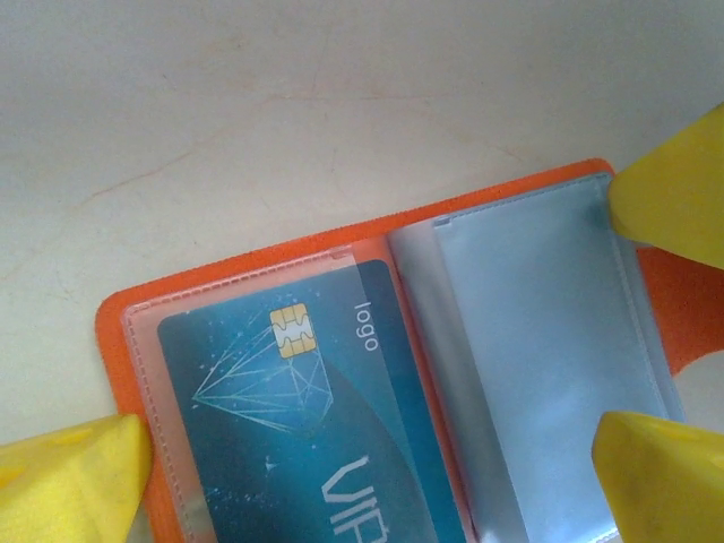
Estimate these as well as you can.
(1) Estimate how far from the lens the orange card holder at x=227, y=277 is.
Solution: 4.1 inches
(2) Depth of the spot at pixel x=393, y=158 from the viewer?
Solution: 4.9 inches
(3) How far back from the lens is the spot at pixel x=705, y=130?
Solution: 3.4 inches
(4) Between the spot at pixel x=281, y=72 and the orange card holder at x=227, y=277, how far is it?
Solution: 2.2 inches
(5) In this picture, how far from the camera is the spot at pixel x=432, y=152?
Solution: 5.1 inches
(6) If I'm looking through this camera, how far away is the spot at pixel x=527, y=500?
Solution: 4.5 inches
(7) distance from camera to the spot at pixel x=462, y=264?
Solution: 4.6 inches
